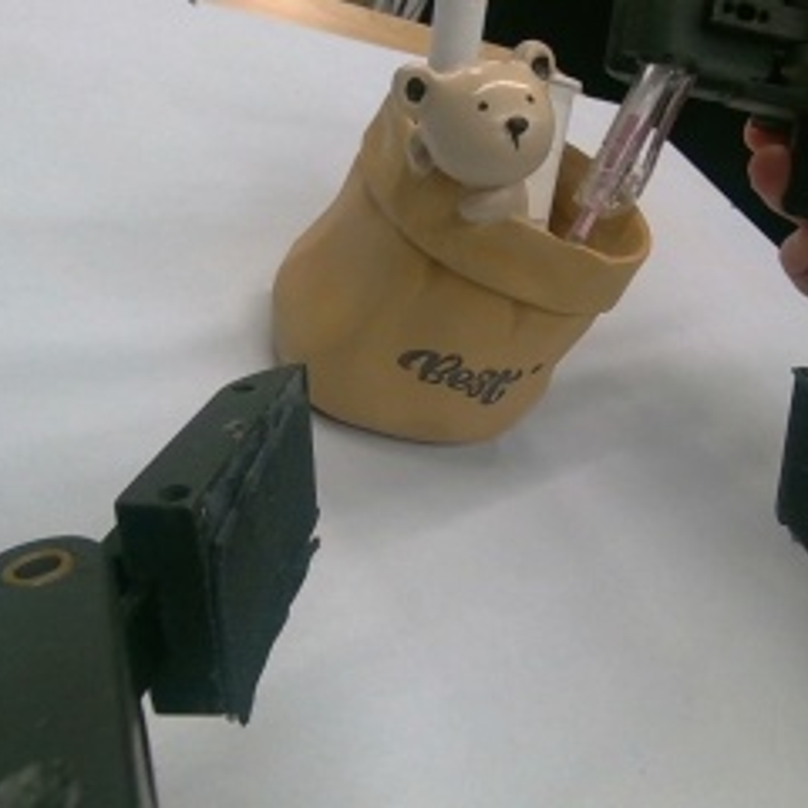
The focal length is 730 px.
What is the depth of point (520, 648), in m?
0.181
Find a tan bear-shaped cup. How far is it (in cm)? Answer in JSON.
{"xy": [435, 297], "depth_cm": 17.1}
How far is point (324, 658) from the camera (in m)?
0.153
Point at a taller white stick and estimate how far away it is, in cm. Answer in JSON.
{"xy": [466, 35], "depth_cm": 17.6}
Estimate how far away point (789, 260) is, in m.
0.249
